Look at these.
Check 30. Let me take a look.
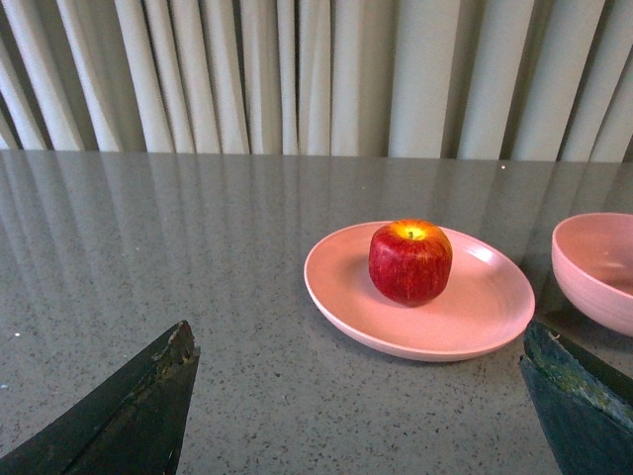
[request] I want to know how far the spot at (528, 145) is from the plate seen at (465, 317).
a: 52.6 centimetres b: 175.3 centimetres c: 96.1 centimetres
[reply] a
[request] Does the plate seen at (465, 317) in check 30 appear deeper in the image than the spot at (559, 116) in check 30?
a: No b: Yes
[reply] a
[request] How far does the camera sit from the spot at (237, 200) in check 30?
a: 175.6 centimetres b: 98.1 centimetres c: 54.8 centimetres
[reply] c
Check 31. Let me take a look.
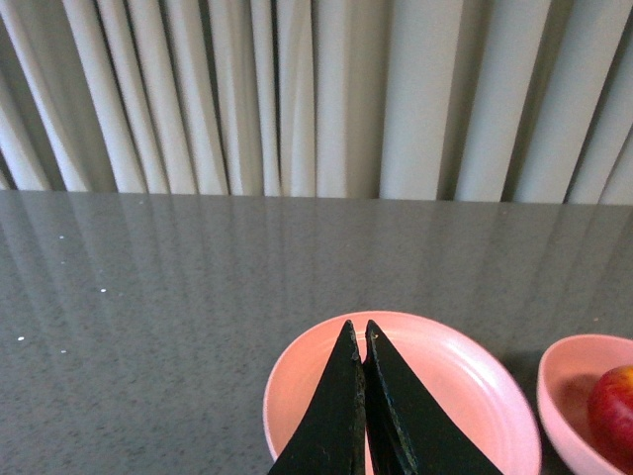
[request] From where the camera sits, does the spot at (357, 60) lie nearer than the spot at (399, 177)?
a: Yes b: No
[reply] a
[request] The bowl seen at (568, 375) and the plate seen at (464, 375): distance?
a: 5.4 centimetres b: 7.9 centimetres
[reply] b
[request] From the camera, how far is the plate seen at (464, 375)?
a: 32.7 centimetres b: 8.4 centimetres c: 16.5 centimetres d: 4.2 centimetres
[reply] a
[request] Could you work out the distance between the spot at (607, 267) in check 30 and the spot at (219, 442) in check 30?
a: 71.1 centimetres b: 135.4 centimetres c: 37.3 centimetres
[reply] c
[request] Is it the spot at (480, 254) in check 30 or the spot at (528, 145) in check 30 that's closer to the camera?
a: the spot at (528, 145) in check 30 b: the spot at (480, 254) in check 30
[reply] b
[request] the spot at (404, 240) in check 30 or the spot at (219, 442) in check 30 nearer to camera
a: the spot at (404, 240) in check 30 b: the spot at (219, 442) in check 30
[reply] b
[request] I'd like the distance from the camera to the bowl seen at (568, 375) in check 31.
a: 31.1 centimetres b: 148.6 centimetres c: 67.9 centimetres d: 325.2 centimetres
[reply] a
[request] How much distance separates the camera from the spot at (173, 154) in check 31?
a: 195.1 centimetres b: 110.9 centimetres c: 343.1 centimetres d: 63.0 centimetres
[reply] d
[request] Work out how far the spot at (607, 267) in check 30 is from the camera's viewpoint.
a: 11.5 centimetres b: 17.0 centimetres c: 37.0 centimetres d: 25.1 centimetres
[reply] c
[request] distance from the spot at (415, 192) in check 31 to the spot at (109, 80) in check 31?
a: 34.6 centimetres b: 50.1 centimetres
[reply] b
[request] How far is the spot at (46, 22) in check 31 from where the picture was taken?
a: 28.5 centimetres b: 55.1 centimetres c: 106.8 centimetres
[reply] b
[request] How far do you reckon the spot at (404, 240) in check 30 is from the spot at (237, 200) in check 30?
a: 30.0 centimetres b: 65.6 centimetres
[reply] a
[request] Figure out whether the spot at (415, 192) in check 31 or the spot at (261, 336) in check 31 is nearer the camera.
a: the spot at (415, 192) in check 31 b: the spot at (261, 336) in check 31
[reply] b
